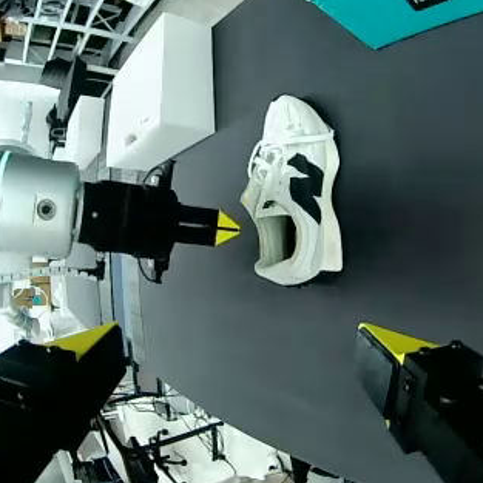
Estimate the white sneaker at (298,210)'s real width, not how big it looks in the image. (in cm)
Answer: 12.9 cm
